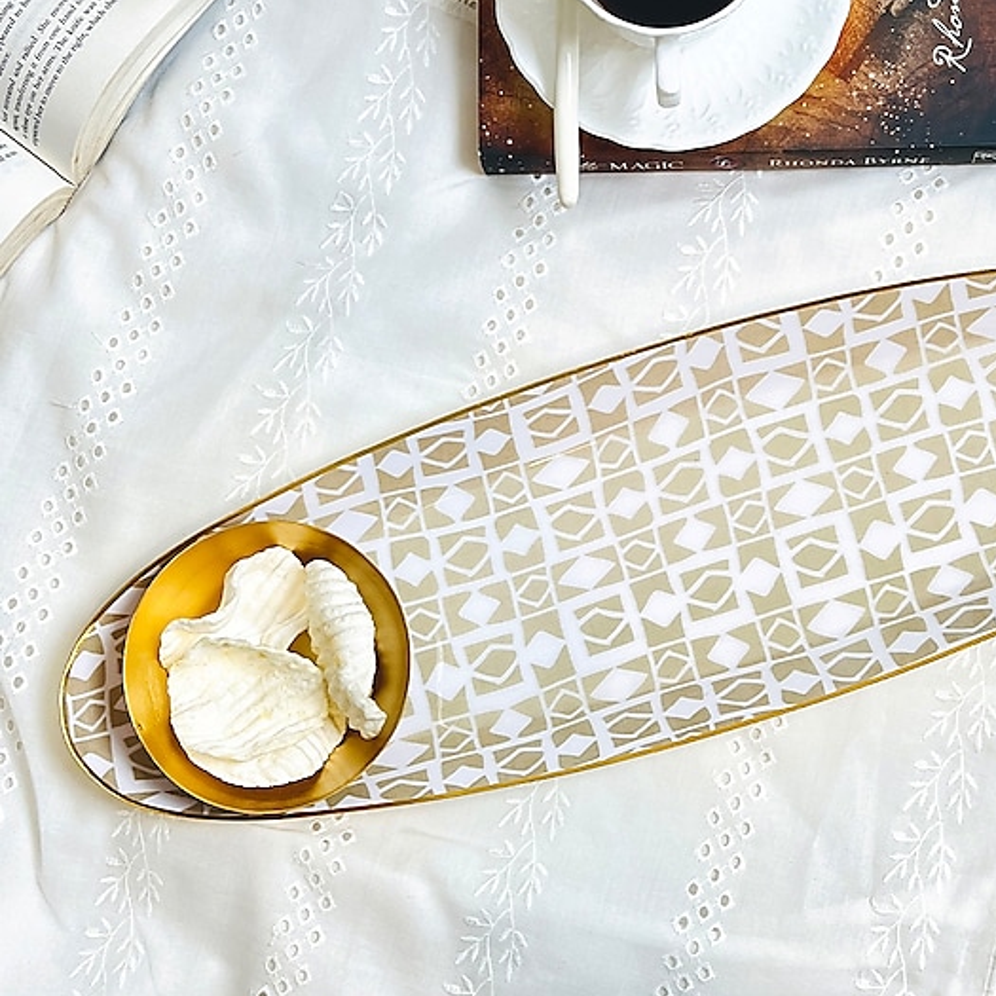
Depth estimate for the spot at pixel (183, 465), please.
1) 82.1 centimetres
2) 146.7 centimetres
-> 1)
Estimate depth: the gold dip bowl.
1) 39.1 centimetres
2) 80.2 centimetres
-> 2)
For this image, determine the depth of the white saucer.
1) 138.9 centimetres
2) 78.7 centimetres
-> 2)
